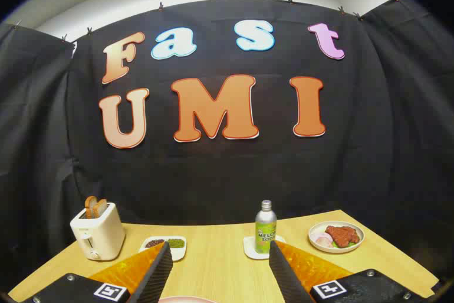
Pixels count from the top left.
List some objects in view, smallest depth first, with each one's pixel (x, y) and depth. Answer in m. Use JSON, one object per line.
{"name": "white toaster", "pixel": [102, 238], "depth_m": 0.448}
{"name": "green bottle", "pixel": [266, 218], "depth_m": 0.493}
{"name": "bowl of food", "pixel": [331, 237], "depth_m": 0.516}
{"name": "bread slice", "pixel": [101, 206], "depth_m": 0.530}
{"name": "bowl of food", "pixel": [178, 244], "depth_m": 0.576}
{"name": "white square plate", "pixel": [248, 242], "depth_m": 0.588}
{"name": "blue letter", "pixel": [255, 35], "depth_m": 0.676}
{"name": "blue letter", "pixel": [178, 42], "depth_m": 0.708}
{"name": "orange letter", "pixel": [115, 52], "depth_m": 0.735}
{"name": "orange letter", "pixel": [233, 98], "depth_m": 0.751}
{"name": "orange letter", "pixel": [309, 124], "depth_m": 0.753}
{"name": "orange letter", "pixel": [108, 105], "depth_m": 0.794}

